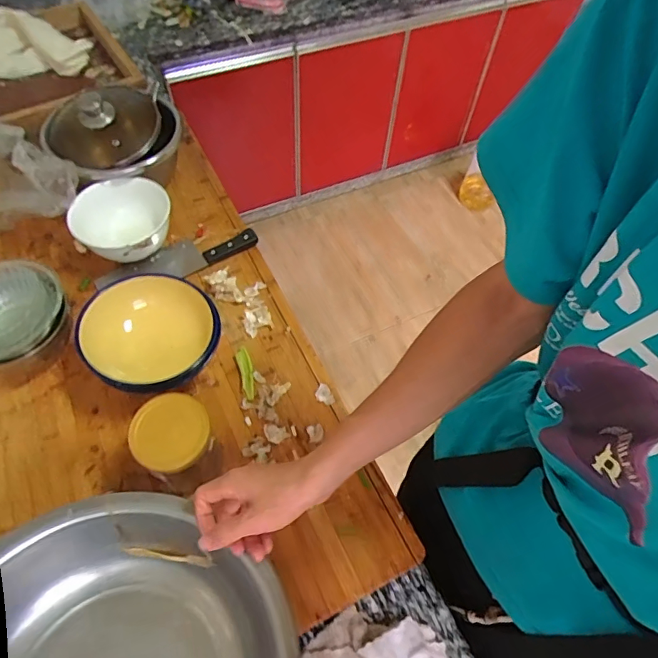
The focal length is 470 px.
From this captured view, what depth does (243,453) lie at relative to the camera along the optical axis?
0.629 m

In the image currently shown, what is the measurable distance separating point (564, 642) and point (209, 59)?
1.367 meters

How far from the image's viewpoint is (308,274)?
5.630 feet

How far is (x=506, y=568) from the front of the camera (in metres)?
0.458

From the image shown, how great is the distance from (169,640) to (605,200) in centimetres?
58.0

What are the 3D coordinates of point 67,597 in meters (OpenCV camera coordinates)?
(-0.275, 0.283, 0.494)

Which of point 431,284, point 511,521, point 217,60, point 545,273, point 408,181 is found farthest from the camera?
point 408,181

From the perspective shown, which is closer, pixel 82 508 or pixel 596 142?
pixel 596 142

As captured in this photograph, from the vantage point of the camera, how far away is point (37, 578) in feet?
1.550

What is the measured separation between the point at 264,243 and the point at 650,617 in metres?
1.620

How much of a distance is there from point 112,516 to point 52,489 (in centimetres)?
15.2

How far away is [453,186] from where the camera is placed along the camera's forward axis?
1946 millimetres

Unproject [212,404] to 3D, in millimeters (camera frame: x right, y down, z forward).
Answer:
(-162, 106, 658)

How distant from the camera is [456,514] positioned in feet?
1.716

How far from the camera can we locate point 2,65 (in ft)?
3.092

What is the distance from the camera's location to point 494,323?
386mm

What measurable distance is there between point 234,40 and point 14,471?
108.8 cm

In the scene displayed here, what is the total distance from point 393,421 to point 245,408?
0.300 metres

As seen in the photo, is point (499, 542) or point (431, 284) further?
point (431, 284)

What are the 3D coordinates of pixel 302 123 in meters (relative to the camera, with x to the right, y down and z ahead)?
(-0.092, -0.713, 1.629)

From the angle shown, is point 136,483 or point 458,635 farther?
point 136,483

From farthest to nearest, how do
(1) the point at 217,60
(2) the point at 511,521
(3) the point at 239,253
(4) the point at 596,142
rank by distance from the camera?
1. (1) the point at 217,60
2. (3) the point at 239,253
3. (2) the point at 511,521
4. (4) the point at 596,142

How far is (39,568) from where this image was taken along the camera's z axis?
1.552 ft
